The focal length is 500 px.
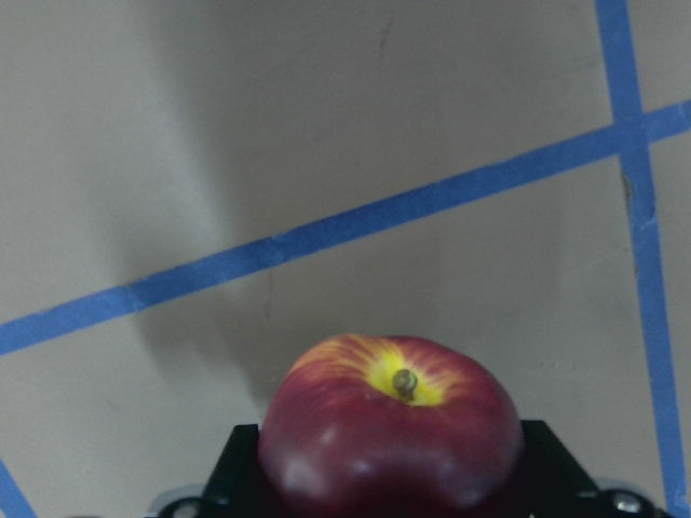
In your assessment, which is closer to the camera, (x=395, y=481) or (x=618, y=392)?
(x=395, y=481)

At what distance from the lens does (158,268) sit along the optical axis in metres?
0.156

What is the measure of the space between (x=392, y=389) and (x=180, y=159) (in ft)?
0.297

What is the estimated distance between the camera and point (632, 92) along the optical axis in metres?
0.157

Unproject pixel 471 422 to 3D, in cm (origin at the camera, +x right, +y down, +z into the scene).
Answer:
(3.1, 4.0, 12.5)

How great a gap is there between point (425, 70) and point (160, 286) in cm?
10.5

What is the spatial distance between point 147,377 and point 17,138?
82 mm

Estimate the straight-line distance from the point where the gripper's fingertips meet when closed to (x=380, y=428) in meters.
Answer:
0.048

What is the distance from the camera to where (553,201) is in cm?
16.4

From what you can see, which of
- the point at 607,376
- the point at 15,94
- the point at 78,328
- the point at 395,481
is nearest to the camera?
the point at 395,481

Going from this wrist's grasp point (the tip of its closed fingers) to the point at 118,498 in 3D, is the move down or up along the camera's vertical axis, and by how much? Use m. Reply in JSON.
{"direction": "down", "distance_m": 0.027}

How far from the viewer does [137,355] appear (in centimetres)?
16.4

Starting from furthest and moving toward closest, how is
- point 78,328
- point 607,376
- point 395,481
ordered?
point 607,376
point 78,328
point 395,481

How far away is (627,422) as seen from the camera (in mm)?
192

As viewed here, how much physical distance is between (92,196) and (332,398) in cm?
9.2

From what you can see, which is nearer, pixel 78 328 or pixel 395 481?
pixel 395 481

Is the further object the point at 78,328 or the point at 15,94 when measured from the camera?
the point at 78,328

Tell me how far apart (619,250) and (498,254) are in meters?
0.043

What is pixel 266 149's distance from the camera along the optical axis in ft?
0.491

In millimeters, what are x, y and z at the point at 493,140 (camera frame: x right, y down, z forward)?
(45, -38, 156)

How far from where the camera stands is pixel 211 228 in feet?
0.507

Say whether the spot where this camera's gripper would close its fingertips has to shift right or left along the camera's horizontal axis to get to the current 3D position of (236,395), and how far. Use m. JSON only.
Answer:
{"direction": "left", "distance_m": 0.050}

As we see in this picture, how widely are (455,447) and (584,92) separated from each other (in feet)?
0.374

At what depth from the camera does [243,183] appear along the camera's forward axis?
15.2 cm

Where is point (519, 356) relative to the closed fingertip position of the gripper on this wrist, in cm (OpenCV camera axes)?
(4.9, -2.3, 1.9)

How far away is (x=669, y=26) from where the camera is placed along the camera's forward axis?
0.152 meters

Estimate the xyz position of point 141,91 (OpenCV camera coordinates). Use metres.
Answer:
(-0.058, -0.048, 0.141)
